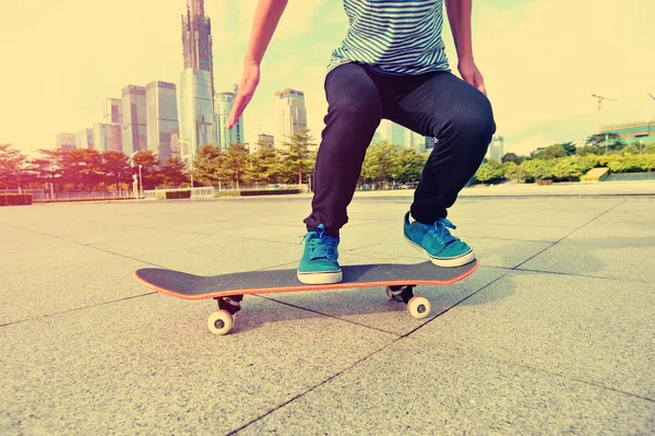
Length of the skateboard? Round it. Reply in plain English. Physically, the skateboard is about 73 cm in length.
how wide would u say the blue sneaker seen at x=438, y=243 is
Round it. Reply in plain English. Side to side, the width of the blue sneaker seen at x=438, y=243 is about 11 cm.
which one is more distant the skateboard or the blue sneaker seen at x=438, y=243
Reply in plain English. Of the skateboard and the blue sneaker seen at x=438, y=243, the more remote from the camera is the blue sneaker.
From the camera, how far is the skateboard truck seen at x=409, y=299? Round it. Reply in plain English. In this image, the depth of the skateboard truck seen at x=409, y=299 is roughly 104 cm.
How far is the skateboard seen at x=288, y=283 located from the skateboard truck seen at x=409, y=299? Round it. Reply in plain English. The skateboard truck seen at x=409, y=299 lies at a distance from the skateboard seen at x=288, y=283 of about 28 cm.
